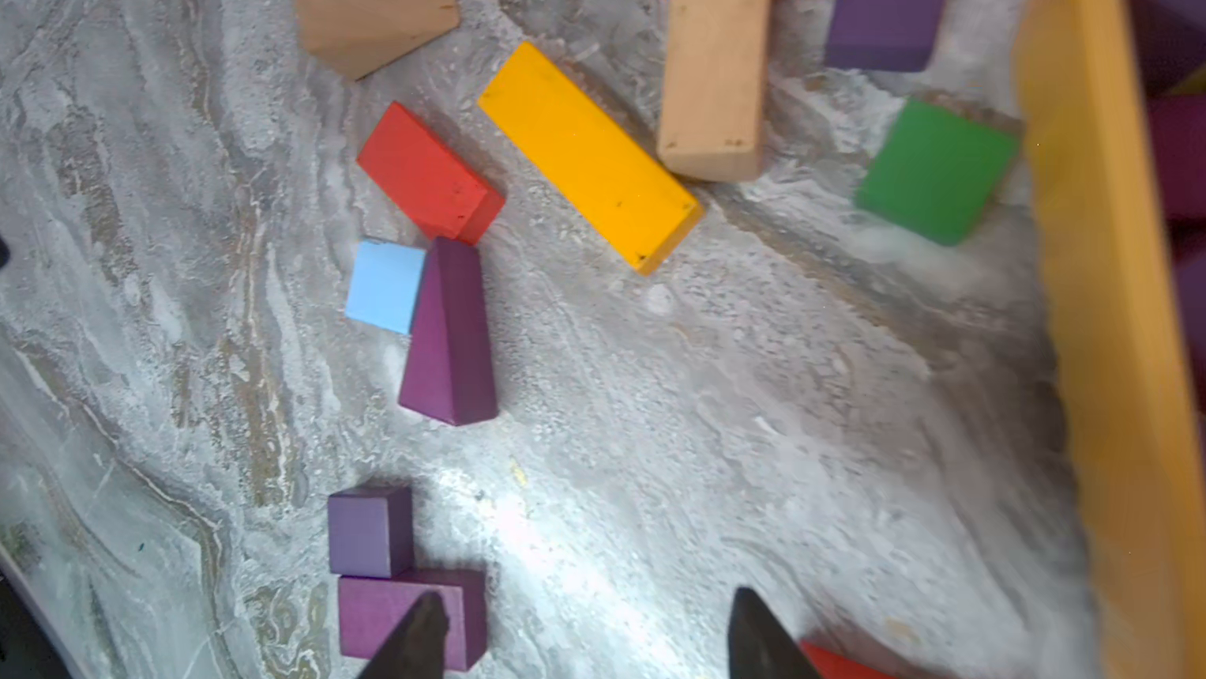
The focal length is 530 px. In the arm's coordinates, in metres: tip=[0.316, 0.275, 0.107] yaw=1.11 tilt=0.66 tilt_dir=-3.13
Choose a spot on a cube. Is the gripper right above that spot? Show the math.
Cube: pixel (888, 1)
Where the gripper would land: (671, 508)
Offset right in the picture: about 0.070 m
Offset up in the picture: about 0.145 m
Picture right, in the arm's axes = (cos(yaw), sin(yaw)) = (cos(1.11), sin(1.11)) = (0.445, 0.896)
Picture up, in the arm's axes = (-sin(yaw), cos(yaw)) = (-0.896, 0.445)
Move = offset right * picture right + offset up * picture up = 0.070 * (0.445, 0.896) + 0.145 * (-0.896, 0.445) = (-0.099, 0.127) m
Target = tip + move = (0.316, 0.275) + (-0.099, 0.127) = (0.217, 0.402) m
Length of the move = sqrt((-0.099)^2 + 0.127^2) = 0.161 m
Lined up (within 0.02 m)? 0.161 >= 0.02, so no
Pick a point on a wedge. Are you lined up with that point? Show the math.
Wedge: pixel (449, 337)
Where the gripper would land: (671, 508)
Offset right in the picture: about -0.071 m
Offset up in the picture: about 0.054 m
Picture right, in the arm's axes = (cos(yaw), sin(yaw)) = (cos(1.11), sin(1.11)) = (0.445, 0.896)
Picture up, in the arm's axes = (-sin(yaw), cos(yaw)) = (-0.896, 0.445)
Move = offset right * picture right + offset up * picture up = -0.071 * (0.445, 0.896) + 0.054 * (-0.896, 0.445) = (-0.080, -0.040) m
Target = tip + move = (0.316, 0.275) + (-0.080, -0.040) = (0.236, 0.235) m
Length of the move = sqrt((-0.080)^2 + (-0.040)^2) = 0.089 m
Lined up (within 0.02 m)? 0.089 >= 0.02, so no
